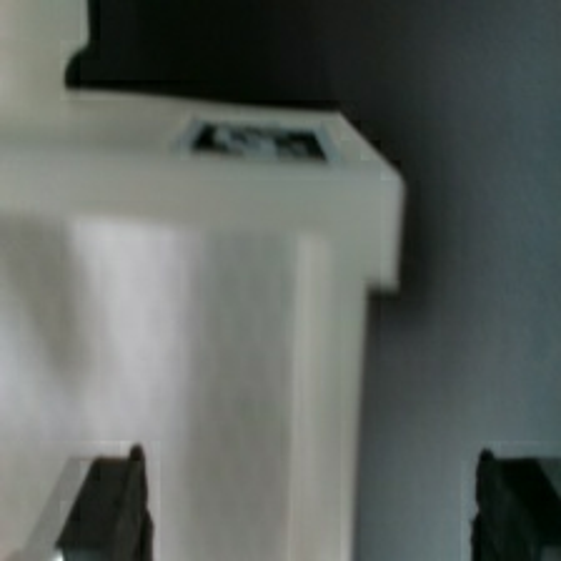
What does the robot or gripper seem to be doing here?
It seems to be moving near a pale piece of furniture or box, but the exact task isn't clear.
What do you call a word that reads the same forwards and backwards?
A palindrome
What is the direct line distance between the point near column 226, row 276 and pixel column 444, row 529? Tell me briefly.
approx 73 millimetres
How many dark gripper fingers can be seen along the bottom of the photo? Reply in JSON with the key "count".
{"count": 2}
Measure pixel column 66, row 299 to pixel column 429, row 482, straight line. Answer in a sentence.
It comes to 97 millimetres.
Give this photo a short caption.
Gripper above a pale, blocky object
